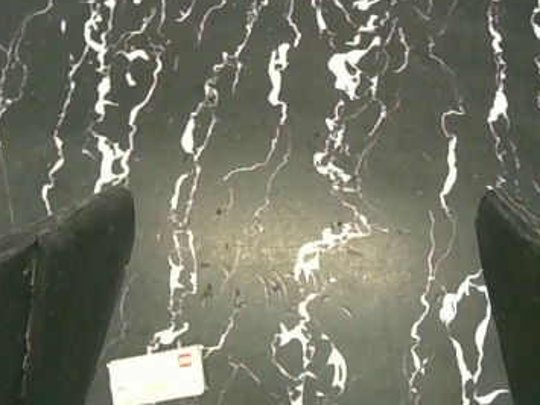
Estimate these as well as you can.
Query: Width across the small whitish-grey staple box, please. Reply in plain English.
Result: Around 1.1 inches across.
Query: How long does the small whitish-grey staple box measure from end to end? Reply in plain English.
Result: I'd guess 2.2 inches.
